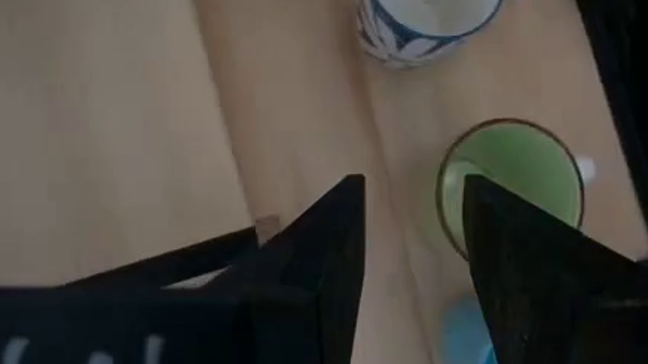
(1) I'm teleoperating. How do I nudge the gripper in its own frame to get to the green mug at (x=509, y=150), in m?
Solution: 0.068 right, 0.063 down, 0.171 forward
